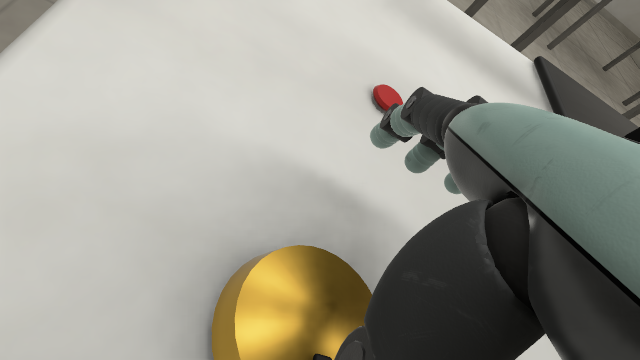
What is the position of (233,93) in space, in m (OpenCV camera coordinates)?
(-0.053, -0.053, 0.240)

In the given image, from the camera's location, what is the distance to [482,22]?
3070 mm

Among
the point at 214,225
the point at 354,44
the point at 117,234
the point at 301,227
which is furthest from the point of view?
the point at 354,44

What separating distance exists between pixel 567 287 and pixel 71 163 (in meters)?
0.183

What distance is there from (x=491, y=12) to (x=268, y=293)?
379.8 cm

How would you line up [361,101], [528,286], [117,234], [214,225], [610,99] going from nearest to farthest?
[528,286] → [117,234] → [214,225] → [361,101] → [610,99]

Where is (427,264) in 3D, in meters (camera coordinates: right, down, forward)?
(0.021, 0.016, 0.076)

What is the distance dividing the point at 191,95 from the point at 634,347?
0.218 metres

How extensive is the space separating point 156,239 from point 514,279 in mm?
146

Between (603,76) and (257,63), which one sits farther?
(603,76)

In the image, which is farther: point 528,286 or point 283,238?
point 283,238

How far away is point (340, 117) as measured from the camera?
28.2cm

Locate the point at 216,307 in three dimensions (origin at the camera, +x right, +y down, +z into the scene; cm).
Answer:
(-4.3, 5.3, 16.5)

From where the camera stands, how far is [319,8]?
0.348m

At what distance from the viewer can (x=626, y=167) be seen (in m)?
0.061

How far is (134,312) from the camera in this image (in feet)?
0.500

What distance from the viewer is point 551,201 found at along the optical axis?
6.5 cm

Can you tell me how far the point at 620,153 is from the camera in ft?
0.212

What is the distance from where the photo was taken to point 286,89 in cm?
26.8

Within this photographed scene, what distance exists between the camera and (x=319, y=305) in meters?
0.164

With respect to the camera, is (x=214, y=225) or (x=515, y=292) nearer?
(x=515, y=292)

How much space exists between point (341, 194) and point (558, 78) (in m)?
0.485

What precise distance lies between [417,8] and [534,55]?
3.434 meters
